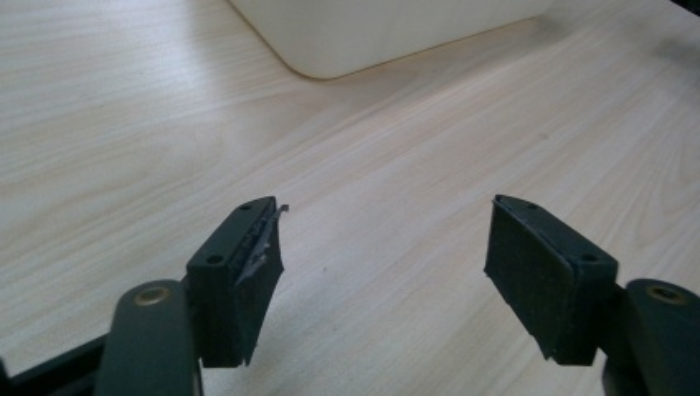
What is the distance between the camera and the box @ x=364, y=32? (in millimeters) 195 millimeters
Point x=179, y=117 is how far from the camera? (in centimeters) 17.8 centimeters
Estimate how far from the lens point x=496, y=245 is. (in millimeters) 96 millimeters
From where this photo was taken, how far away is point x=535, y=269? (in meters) 0.078 meters
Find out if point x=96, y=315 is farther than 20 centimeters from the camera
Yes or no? no
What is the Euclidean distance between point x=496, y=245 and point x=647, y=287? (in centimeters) 3.5 centimeters
